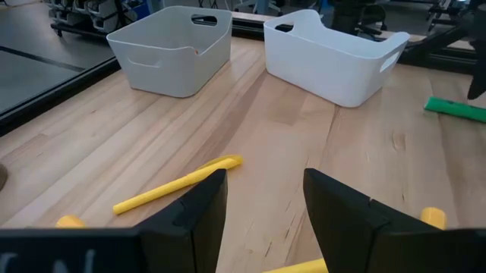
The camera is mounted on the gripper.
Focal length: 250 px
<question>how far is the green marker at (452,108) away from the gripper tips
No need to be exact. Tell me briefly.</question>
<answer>roughly 372 mm</answer>
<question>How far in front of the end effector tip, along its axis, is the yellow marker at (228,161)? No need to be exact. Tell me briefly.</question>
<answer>150 mm from the fingertips.</answer>
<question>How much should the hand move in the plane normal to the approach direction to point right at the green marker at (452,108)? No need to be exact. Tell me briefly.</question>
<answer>You'd move 282 mm to the right and 22 mm down.</answer>
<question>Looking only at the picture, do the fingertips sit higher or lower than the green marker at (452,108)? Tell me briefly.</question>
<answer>In the picture, the fingertips appear lower than the green marker at (452,108).</answer>
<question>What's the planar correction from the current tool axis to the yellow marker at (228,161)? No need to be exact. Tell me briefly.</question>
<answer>You'd move 28 mm to the left and 61 mm down.</answer>
